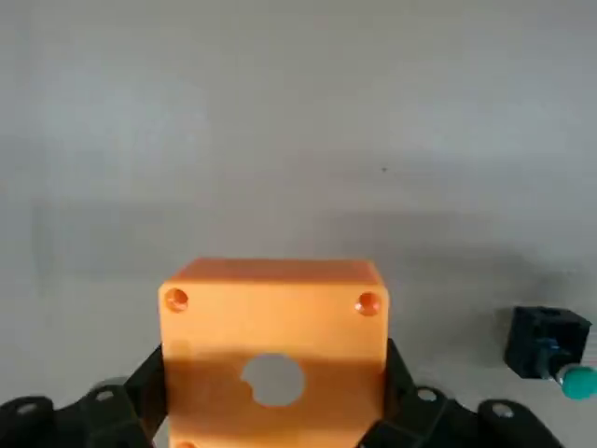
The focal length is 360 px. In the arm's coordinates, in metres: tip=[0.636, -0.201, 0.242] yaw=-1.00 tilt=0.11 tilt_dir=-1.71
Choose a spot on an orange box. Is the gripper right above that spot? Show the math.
Orange box: pixel (229, 312)
Where the gripper would land: (280, 346)
Error right in the picture ~ -0.017 m
Error up in the picture ~ 0.030 m
Picture right, in the arm's axes = (cos(yaw), sin(yaw)) = (cos(-1.00), sin(-1.00)) = (0.540, -0.841)
Picture up, in the arm's axes = (-sin(yaw), cos(yaw)) = (0.841, 0.540)
Move = error right * picture right + error up * picture up = -0.017 * (0.540, -0.841) + 0.030 * (0.841, 0.540) = (0.016, 0.030) m
Goal = tip + move = (0.636, -0.201) + (0.016, 0.030) = (0.652, -0.171) m
Length of the move = sqrt(0.016**2 + 0.030**2) = 0.034 m
Lined up (within 0.02 m)? 0.034 >= 0.02, so no
